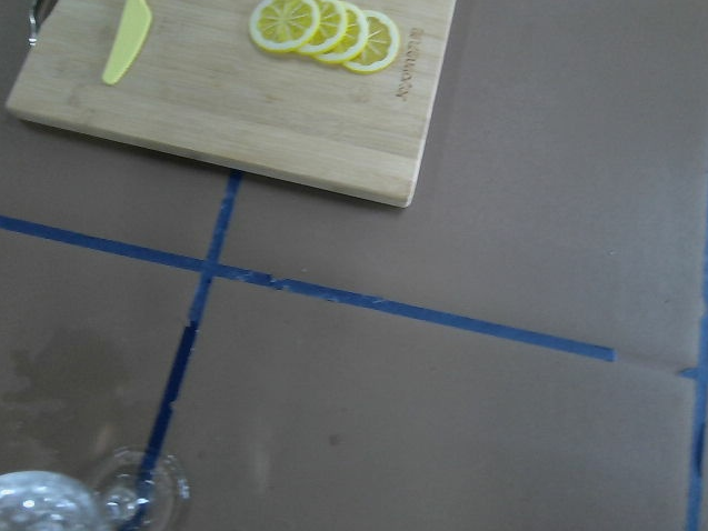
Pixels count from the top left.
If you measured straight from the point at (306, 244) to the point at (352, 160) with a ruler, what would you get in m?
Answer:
Approximately 0.077 meters
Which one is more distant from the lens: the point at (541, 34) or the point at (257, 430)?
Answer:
The point at (541, 34)
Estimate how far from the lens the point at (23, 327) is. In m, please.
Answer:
Approximately 0.383 meters
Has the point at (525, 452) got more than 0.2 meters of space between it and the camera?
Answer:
Yes
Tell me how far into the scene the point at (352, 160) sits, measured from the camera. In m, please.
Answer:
Approximately 0.410 meters
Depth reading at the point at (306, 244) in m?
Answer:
Approximately 0.408 meters
